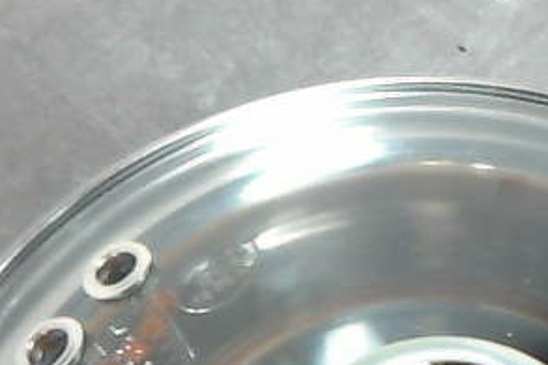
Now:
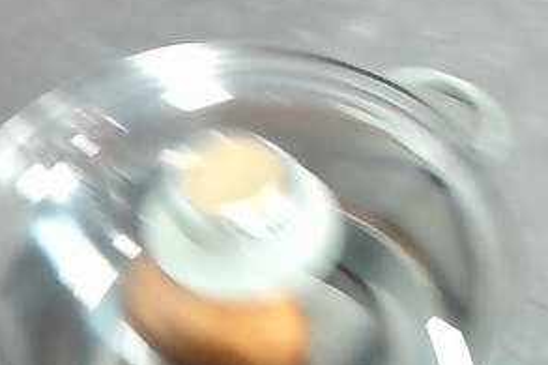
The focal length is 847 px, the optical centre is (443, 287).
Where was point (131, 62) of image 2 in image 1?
[193, 129]
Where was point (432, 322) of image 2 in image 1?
out of view
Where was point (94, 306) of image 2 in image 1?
out of view
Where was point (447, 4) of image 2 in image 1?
out of view
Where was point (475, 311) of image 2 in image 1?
out of view
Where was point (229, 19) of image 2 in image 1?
out of view
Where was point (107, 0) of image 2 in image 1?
out of view
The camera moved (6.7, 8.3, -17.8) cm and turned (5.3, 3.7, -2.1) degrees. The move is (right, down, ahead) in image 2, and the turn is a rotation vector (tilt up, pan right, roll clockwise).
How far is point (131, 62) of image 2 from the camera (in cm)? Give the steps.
Same point in image 1: (193, 129)
Lens distortion: small
Corrected for the turn = (193, 129) rotated by (-5.3, -3.7, 2.1) degrees = (141, 196)
Disparity in y = 196 - 62 = 134 px
Pixels from centre = 196 - 287 = -91 px
Depth = (focal length · move down - pixels from centre · move ahead) / disparity = (847 · 8.3 - (-91) · (-17.8)) / 134 = (7030.1 - 1619.8) / 134 = 5410.3 / 134 = 40.4 cm
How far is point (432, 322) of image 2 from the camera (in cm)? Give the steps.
Same point in image 1: out of view, so can't triangulate
Estimated depth ≈ 45.5 cm
